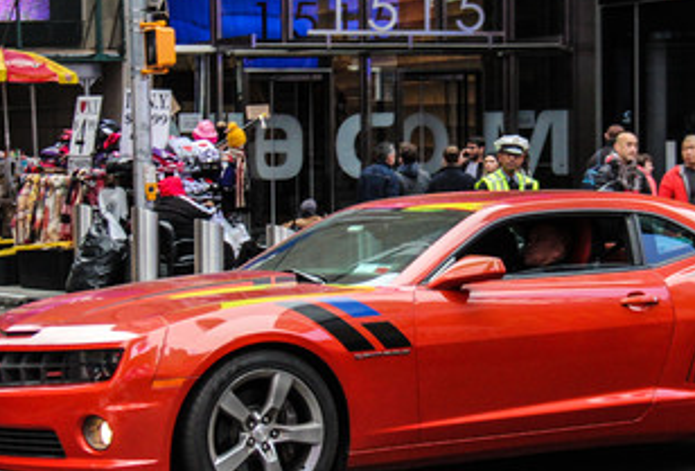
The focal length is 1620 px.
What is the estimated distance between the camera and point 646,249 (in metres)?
8.37

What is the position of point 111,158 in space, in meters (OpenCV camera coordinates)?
(-2.83, -0.92, 19.48)

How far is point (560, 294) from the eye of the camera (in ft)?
26.0

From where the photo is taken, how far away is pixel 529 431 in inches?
306

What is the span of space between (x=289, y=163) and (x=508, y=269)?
18.9 metres

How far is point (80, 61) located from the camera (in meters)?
29.2

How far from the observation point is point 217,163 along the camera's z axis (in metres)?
19.8

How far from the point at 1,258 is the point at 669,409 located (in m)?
14.5

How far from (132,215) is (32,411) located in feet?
32.2

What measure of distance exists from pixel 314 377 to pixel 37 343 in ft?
4.06

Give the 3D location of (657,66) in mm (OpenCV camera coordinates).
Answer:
(4811, -2624, 25046)

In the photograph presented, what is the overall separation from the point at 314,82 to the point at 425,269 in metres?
19.4

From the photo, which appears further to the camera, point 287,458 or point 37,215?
point 37,215

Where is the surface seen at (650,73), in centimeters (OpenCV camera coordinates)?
(474, -254, 2523)

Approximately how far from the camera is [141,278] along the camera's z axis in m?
16.8

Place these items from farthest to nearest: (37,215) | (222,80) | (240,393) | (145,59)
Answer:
(222,80) → (37,215) → (145,59) → (240,393)

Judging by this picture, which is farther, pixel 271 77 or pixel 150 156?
pixel 271 77

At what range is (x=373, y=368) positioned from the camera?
7387mm

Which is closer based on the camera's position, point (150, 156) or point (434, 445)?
point (434, 445)

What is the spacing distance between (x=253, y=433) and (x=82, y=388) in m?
0.79

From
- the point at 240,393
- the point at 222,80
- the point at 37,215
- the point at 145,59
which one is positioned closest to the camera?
the point at 240,393

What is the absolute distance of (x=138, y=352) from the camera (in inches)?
274

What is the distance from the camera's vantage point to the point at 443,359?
24.7 ft
